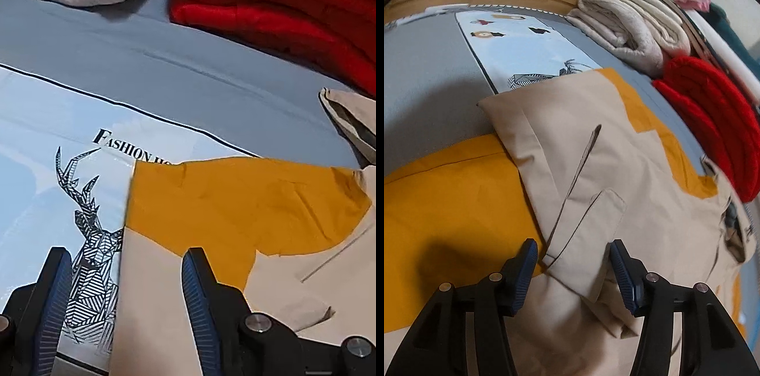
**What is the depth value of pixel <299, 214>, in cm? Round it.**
43

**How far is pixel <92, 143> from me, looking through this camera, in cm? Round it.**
42

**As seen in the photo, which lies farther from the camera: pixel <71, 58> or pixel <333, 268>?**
pixel <71, 58>

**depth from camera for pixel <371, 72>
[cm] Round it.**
59

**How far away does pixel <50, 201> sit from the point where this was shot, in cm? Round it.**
36

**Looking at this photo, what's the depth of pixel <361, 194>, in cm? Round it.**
44

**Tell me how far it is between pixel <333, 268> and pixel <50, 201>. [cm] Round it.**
33

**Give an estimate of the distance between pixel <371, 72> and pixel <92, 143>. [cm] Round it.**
54

